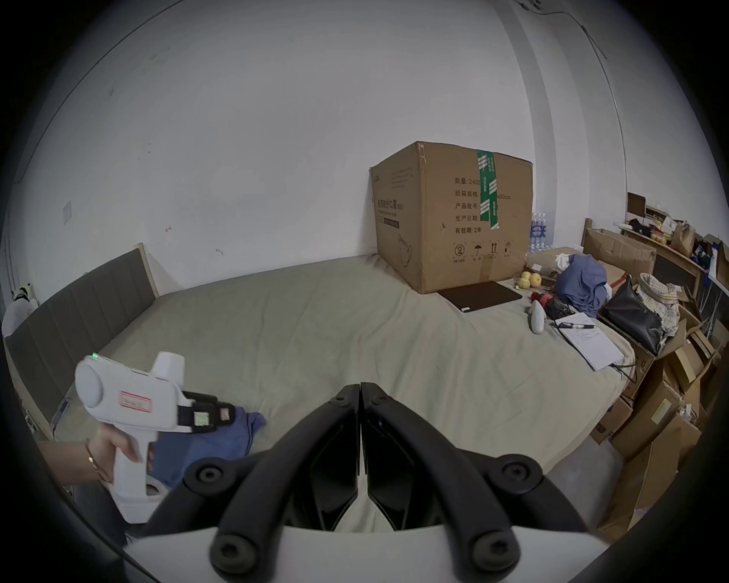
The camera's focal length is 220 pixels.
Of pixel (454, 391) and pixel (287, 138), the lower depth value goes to pixel (454, 391).
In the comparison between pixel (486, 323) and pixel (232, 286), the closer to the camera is pixel (486, 323).
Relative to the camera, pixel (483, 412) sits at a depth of 29.6 cm.
